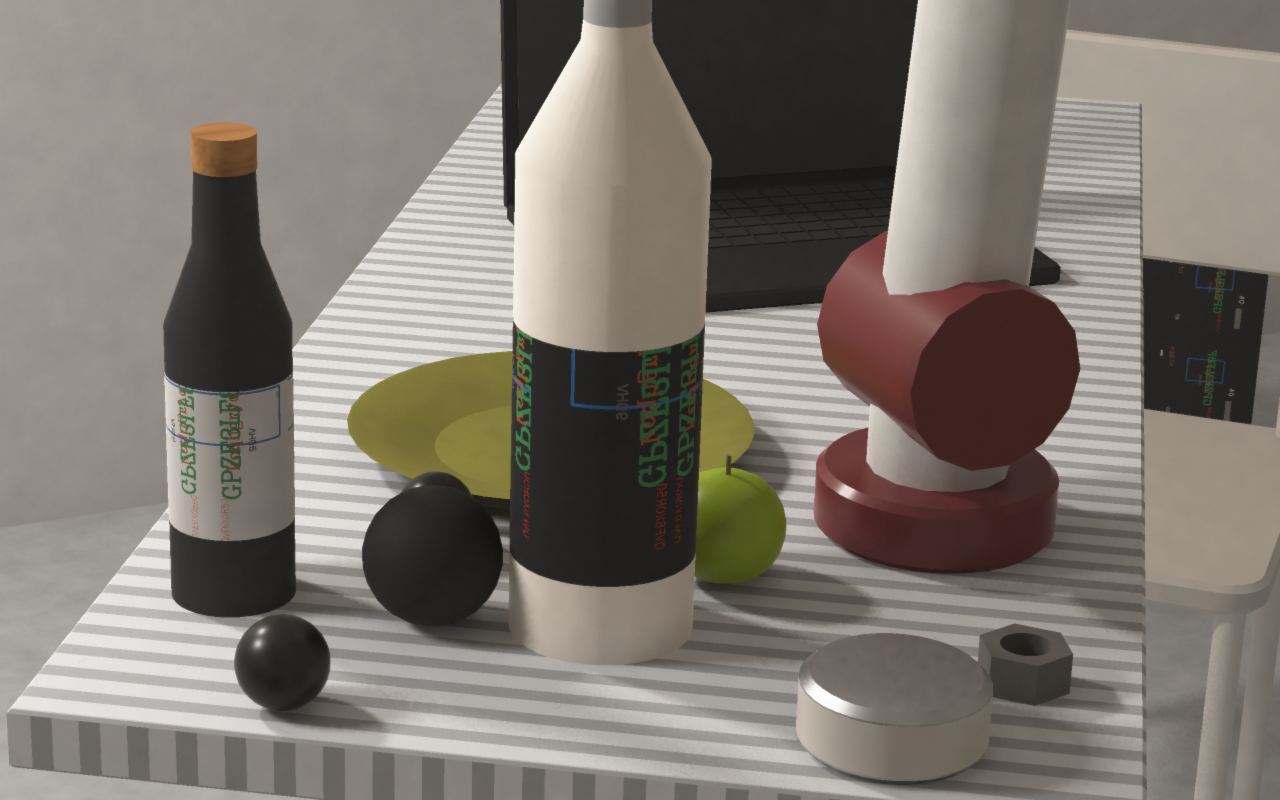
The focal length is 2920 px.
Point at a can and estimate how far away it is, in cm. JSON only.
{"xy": [894, 708], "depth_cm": 124.6}
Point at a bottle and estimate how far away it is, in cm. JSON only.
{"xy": [608, 353], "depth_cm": 129.8}
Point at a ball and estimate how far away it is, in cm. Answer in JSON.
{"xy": [282, 662], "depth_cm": 127.8}
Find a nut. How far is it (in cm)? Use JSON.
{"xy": [1026, 663], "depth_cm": 132.3}
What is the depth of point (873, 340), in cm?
145.3
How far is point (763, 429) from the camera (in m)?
1.63
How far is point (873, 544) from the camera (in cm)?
146.3
